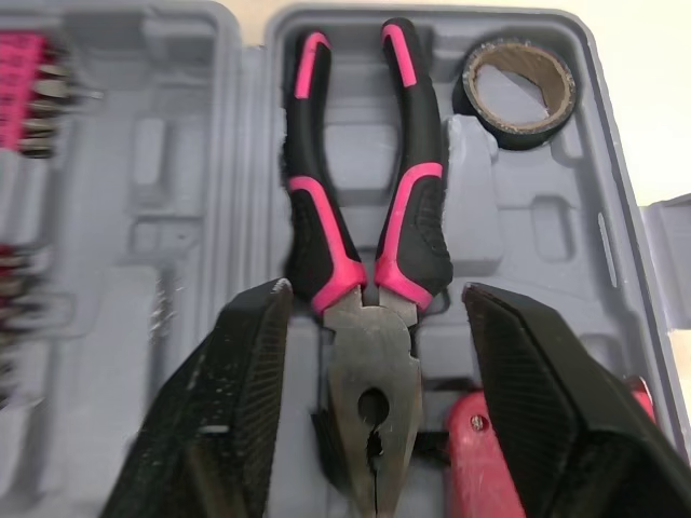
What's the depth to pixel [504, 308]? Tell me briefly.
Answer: The range from the camera to pixel [504, 308] is 8.4 cm.
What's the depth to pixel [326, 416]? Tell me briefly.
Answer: The range from the camera to pixel [326, 416] is 11.6 cm.
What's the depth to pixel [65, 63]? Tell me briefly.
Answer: The range from the camera to pixel [65, 63] is 15.1 cm.
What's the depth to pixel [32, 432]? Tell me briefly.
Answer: The range from the camera to pixel [32, 432] is 11.5 cm.
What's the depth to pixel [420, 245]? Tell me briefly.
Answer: The range from the camera to pixel [420, 245] is 12.2 cm.
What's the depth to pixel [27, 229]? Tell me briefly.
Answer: The range from the camera to pixel [27, 229] is 12.8 cm.
